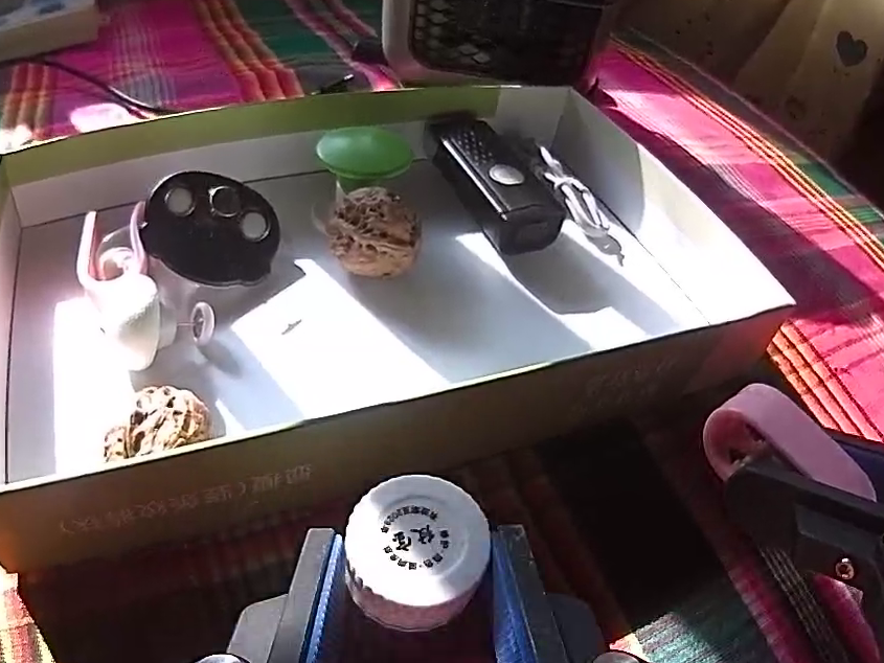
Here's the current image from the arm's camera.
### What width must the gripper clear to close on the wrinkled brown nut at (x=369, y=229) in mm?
roughly 31 millimeters

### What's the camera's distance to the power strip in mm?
roughly 317 millimeters

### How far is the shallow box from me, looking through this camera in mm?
roughly 185 millimeters

